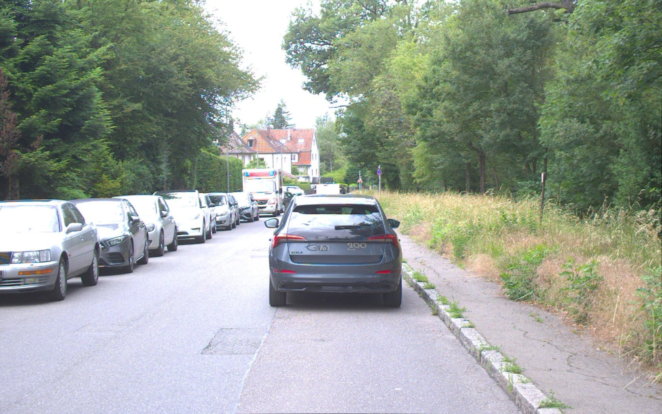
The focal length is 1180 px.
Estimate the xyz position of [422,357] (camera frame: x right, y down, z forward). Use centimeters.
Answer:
(87, 143, 1099)

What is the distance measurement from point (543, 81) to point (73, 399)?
34.7m

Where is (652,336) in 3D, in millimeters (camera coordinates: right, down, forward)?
(2616, 1072, 9543)

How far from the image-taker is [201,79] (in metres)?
46.1

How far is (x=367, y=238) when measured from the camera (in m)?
14.2

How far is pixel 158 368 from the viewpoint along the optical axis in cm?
1015

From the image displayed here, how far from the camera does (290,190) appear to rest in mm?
69928

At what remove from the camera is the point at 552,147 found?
136 feet

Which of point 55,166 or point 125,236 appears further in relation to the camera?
point 55,166

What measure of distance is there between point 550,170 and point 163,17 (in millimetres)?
15232

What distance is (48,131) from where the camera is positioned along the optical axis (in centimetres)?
3015

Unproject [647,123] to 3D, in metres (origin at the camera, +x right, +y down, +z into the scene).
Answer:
(7.25, -1.79, 26.89)

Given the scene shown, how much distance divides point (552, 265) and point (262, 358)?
5422 mm

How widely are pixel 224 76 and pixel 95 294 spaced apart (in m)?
29.8

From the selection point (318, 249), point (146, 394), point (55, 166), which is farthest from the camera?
point (55, 166)

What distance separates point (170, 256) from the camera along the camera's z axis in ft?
92.4

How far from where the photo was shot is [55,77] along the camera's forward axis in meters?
30.2

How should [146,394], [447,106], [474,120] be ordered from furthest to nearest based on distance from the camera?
[447,106] > [474,120] > [146,394]

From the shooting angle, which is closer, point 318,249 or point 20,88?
point 318,249

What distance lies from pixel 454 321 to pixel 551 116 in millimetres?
28482

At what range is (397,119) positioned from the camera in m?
76.3

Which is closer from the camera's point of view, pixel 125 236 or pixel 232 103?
pixel 125 236

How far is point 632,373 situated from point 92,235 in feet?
34.8
